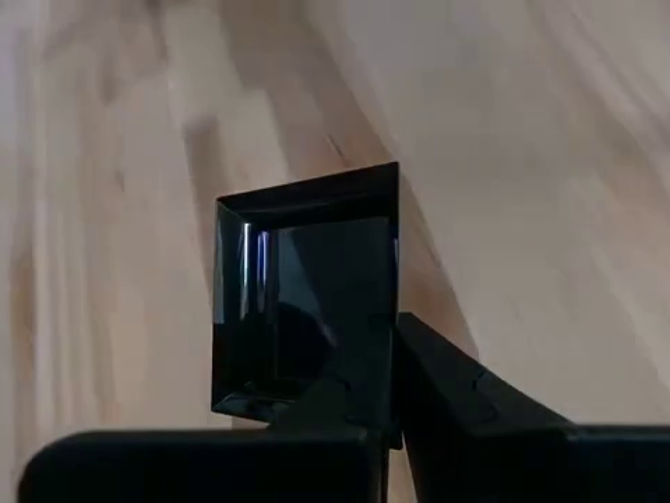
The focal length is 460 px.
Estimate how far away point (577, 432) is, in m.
0.035
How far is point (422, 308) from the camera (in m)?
0.152
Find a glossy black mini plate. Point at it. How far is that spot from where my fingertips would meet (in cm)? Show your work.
Where the fingertips would meet: at (397, 329), depth ≈ 10.9 cm
Glossy black mini plate: at (306, 232), depth ≈ 12.7 cm
Ahead = object depth - fingertip depth = 12.7 - 10.9 = 1.8 cm
Right of the fingertips ≈ -2.4 cm
Down from the fingertips ≈ -2.4 cm
Distance = √(ahead² + right² + down²) = √(1.8² + (-2.4)² + (-2.4)²) = 3.8 cm
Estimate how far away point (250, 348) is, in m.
0.125
